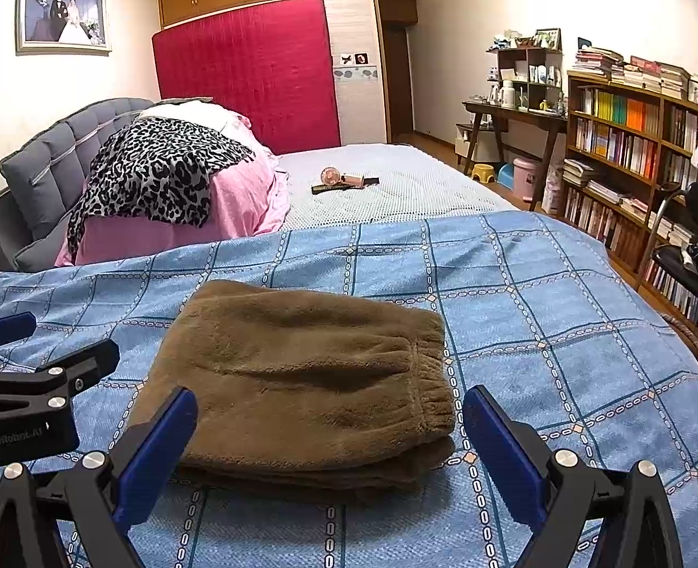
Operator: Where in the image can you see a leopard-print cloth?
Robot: (159, 175)
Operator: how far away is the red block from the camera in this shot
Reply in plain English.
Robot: I don't see a red block.
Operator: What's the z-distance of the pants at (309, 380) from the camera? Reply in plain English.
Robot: Depth: 0.259 metres.
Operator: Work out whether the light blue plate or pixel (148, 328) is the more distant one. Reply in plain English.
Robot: I can't answer that: there isn't a light blue plate in the photo.
